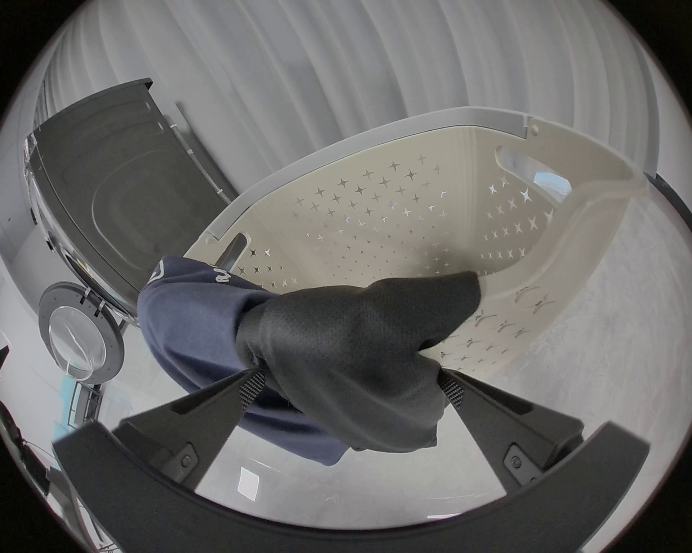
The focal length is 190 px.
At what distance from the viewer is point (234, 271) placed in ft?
0.79

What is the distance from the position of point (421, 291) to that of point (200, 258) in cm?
24.9

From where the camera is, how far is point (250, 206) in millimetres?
276

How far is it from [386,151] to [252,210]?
0.23 m

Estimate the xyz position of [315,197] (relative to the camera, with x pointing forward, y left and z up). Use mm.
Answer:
(287, 50, 126)

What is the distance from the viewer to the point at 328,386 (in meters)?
0.08

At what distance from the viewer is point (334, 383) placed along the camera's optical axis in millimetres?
75

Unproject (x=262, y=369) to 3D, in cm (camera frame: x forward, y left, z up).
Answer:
(9.2, 4.7, -5.2)

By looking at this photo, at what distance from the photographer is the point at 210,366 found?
9.8cm

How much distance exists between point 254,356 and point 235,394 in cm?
2.3

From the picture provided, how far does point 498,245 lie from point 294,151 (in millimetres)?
613

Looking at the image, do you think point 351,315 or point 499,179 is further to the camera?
point 499,179

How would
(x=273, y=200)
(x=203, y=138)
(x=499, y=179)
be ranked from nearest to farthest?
(x=499, y=179)
(x=273, y=200)
(x=203, y=138)

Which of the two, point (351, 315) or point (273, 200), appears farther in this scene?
point (273, 200)

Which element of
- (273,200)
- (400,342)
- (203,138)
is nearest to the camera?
(400,342)

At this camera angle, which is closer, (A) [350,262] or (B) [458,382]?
(B) [458,382]

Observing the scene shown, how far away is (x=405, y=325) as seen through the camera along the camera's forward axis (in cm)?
6.3

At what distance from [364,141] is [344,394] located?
11.07 inches

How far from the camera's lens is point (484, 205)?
0.22 meters

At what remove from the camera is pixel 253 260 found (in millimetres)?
276

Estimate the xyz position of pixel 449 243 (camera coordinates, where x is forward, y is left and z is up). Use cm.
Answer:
(31.8, -19.0, 5.9)

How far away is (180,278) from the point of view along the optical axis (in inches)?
5.38

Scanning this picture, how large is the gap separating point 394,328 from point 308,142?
673 mm
